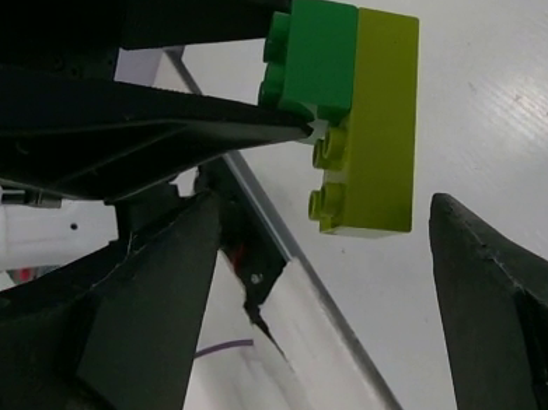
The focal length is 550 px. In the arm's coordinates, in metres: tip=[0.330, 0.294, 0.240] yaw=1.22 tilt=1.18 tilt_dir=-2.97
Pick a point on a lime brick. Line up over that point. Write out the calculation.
Lime brick: at (380, 118)
Spot straight below the gripper: (331, 202)
Error right in the picture ≈ 0.008 m
Error up in the picture ≈ 0.023 m
Picture right, in the arm's axes = (cos(yaw), sin(yaw)) = (cos(1.22), sin(1.22)) = (0.344, 0.939)
Picture up, in the arm's axes = (-sin(yaw), cos(yaw)) = (-0.939, 0.344)
Move = error right × picture right + error up × picture up = 0.008 × (0.344, 0.939) + 0.023 × (-0.939, 0.344) = (-0.019, 0.015) m
New position = tip + move = (0.330, 0.294) + (-0.019, 0.015) = (0.311, 0.309) m
Distance to move = √((-0.019)² + 0.015²) = 0.024 m
Lined up before moving (within 0.02 m)? 0.024 ≥ 0.02, so no
